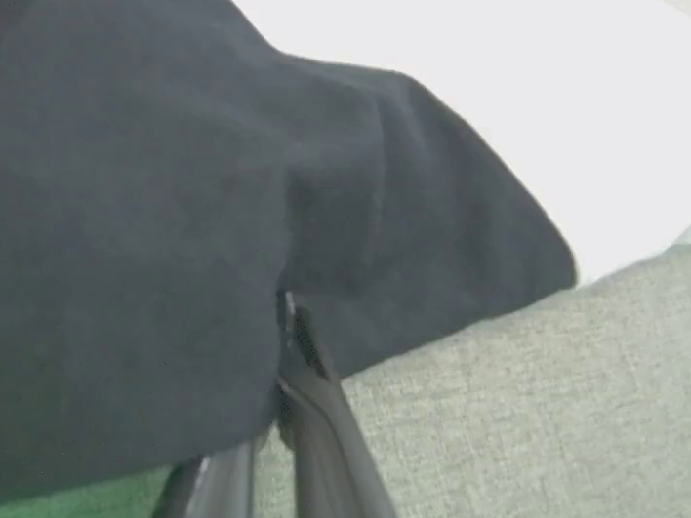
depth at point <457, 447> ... 0.130 m.
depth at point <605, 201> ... 0.203 m.
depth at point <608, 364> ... 0.172 m.
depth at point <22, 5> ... 0.119 m.
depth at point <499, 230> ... 0.168 m.
